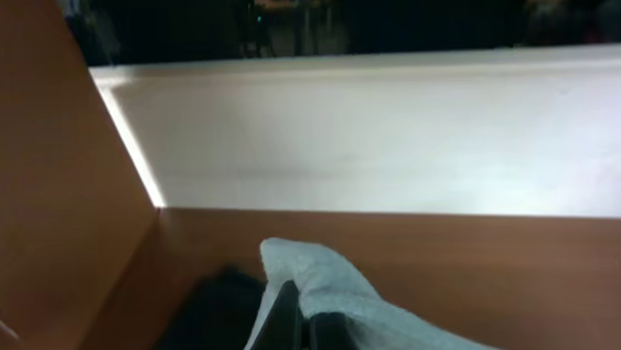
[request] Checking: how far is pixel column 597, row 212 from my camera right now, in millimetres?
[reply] 825 mm
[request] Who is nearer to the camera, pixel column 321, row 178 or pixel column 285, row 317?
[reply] pixel column 285, row 317
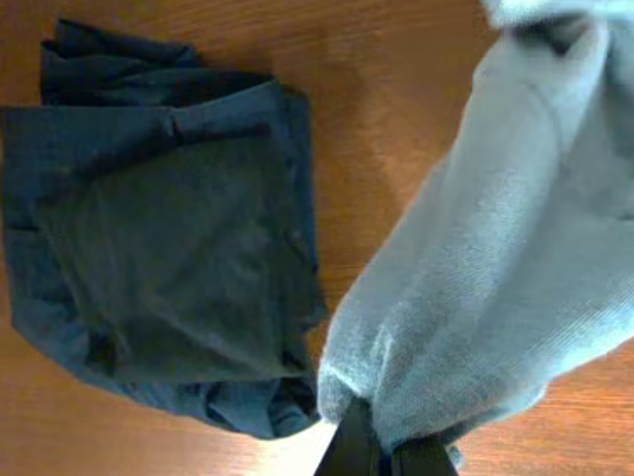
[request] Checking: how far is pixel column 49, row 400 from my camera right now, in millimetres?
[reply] 547 mm
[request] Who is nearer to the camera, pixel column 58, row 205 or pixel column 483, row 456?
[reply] pixel column 483, row 456
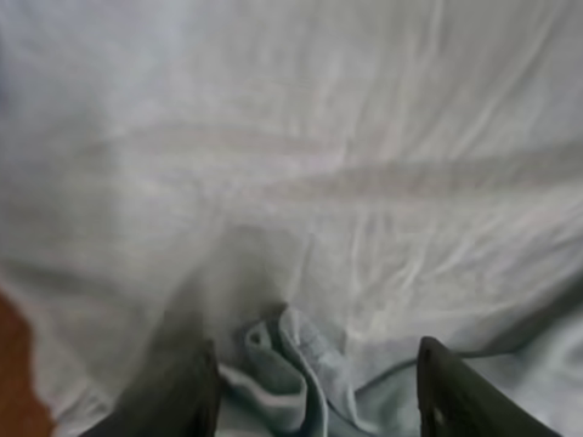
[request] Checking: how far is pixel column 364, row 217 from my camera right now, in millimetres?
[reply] 148 mm
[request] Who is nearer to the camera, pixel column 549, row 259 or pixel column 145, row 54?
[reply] pixel column 549, row 259
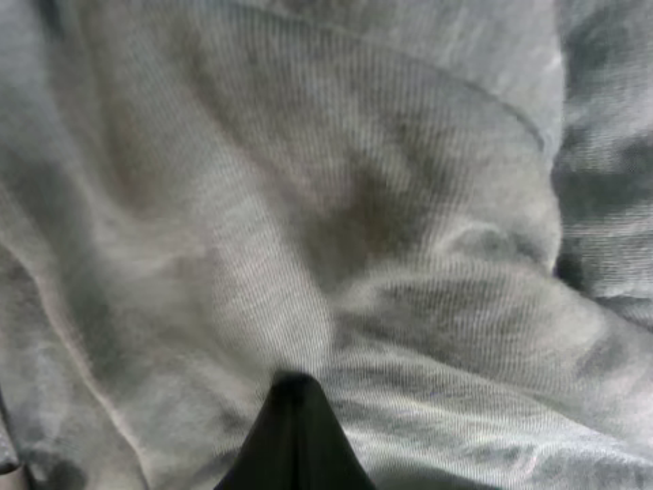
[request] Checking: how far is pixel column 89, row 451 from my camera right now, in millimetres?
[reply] 95 mm
